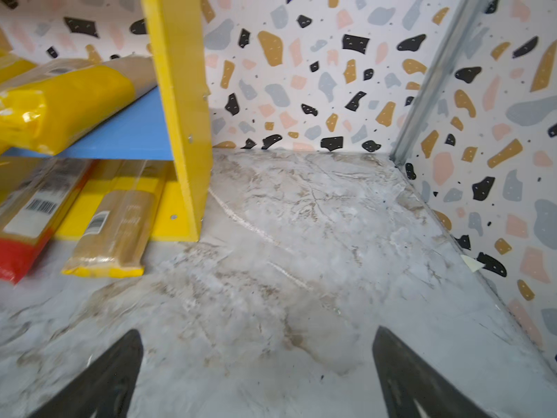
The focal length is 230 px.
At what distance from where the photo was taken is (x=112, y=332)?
0.24m

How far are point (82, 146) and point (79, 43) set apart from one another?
12.83 inches

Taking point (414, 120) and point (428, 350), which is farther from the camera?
point (414, 120)

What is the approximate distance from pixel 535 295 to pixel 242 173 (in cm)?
46.9

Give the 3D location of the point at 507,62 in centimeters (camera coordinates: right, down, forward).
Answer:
(35.0, -21.2, 39.2)

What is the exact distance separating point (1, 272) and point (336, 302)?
1.283 ft

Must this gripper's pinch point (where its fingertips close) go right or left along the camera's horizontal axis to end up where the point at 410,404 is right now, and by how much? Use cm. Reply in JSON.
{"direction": "right", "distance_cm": 5.3}

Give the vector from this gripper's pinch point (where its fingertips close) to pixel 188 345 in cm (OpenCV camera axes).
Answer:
(-8.7, 8.7, 15.0)

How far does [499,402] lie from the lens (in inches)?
9.97

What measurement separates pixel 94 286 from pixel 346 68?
55.0 cm

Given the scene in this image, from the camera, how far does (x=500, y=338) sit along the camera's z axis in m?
0.30

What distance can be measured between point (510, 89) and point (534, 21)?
0.264 ft

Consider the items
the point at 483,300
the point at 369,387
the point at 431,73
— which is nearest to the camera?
the point at 369,387

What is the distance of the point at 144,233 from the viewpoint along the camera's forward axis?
0.995 feet

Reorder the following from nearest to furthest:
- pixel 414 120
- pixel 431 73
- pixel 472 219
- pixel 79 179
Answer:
pixel 79 179 → pixel 472 219 → pixel 431 73 → pixel 414 120

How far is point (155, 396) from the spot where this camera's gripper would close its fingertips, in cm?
19.5

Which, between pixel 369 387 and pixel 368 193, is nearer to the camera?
pixel 369 387

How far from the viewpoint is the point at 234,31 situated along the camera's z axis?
41.9 centimetres

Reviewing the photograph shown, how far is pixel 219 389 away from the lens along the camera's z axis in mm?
222

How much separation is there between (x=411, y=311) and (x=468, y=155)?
30.7 centimetres

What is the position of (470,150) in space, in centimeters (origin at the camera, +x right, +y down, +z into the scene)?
(33.8, -9.8, 44.7)

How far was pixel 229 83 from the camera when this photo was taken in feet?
1.55

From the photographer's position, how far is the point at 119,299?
26.5 centimetres

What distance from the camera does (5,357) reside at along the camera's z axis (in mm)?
210

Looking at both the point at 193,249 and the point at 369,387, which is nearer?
the point at 369,387

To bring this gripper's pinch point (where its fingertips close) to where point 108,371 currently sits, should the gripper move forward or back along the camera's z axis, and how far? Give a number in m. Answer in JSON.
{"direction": "back", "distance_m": 0.025}

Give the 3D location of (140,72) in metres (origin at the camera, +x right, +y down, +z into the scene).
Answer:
(-0.204, -0.189, 0.326)
